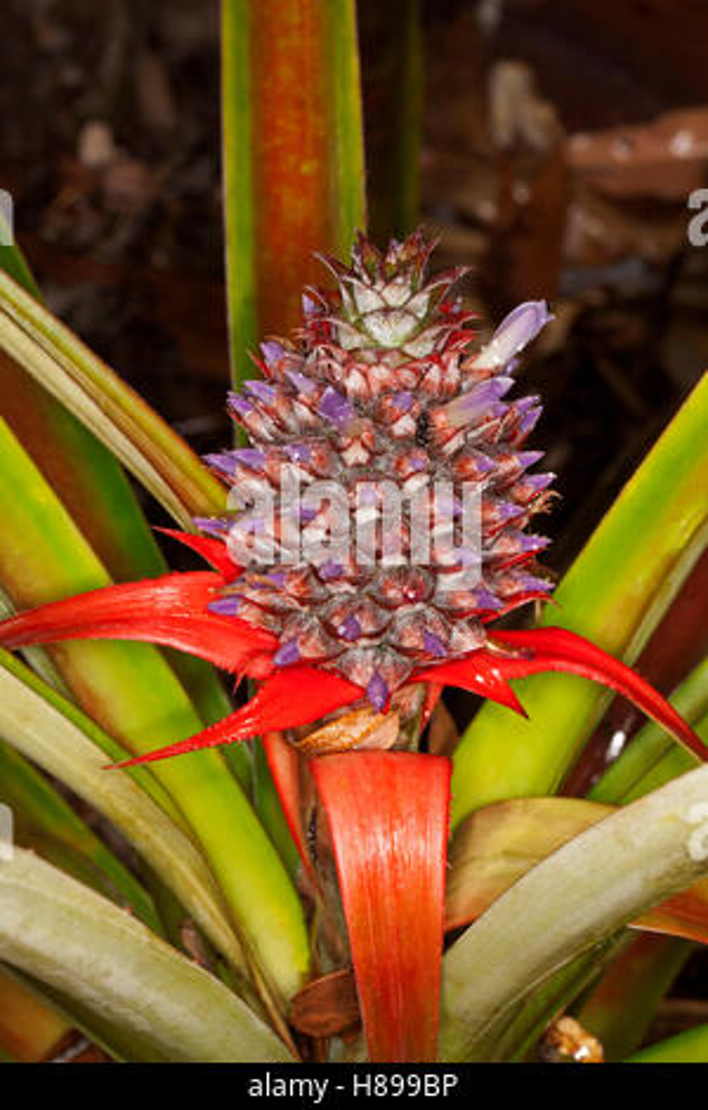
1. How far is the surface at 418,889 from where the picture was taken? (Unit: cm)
36
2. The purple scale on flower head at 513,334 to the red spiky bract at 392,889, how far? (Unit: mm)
115
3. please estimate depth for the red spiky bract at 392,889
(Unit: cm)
36
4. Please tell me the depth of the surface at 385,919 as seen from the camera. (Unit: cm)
36
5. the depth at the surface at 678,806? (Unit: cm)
35
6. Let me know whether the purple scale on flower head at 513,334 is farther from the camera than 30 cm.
Yes.
